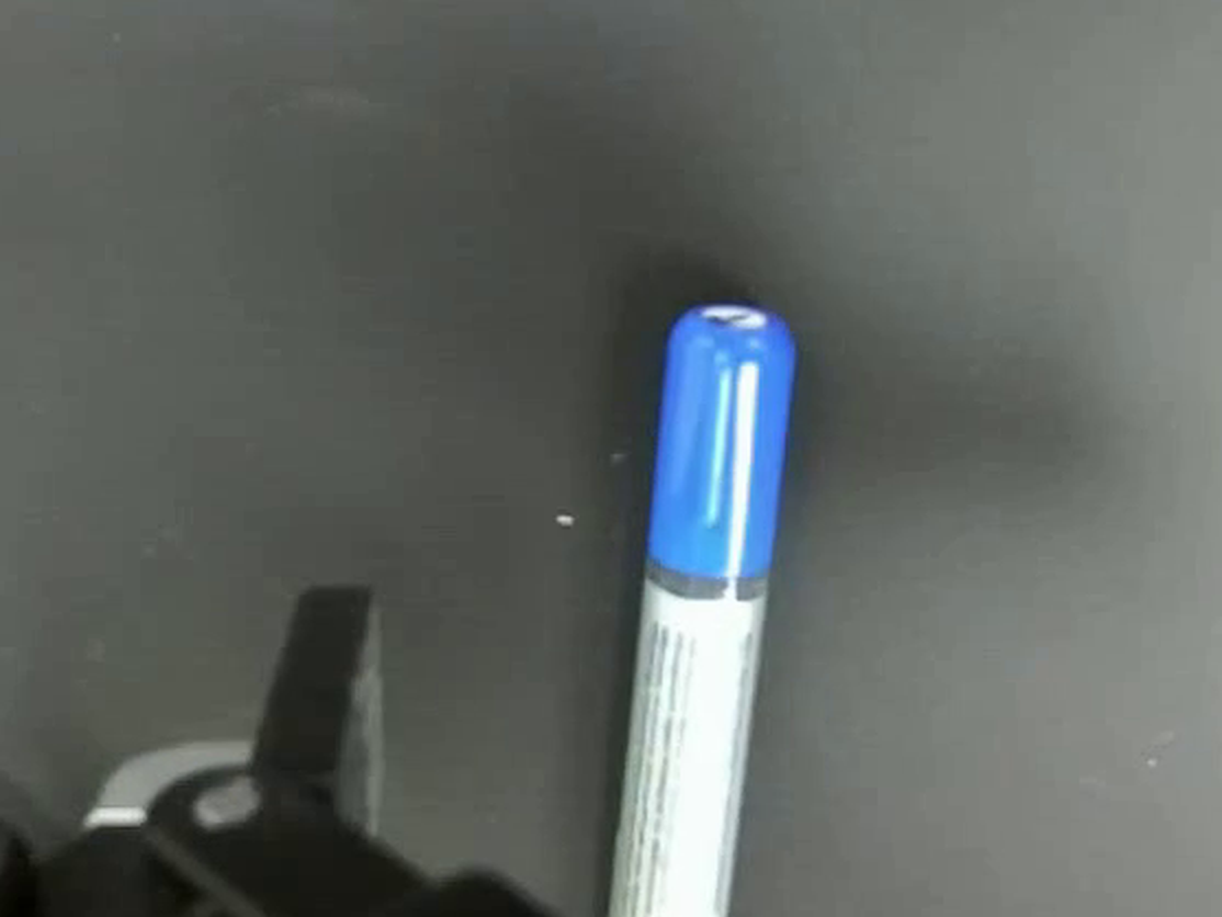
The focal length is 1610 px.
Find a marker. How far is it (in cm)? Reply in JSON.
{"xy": [729, 347], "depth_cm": 22.2}
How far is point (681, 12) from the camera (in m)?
0.22
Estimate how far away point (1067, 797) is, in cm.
25.7
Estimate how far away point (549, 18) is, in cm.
22.1
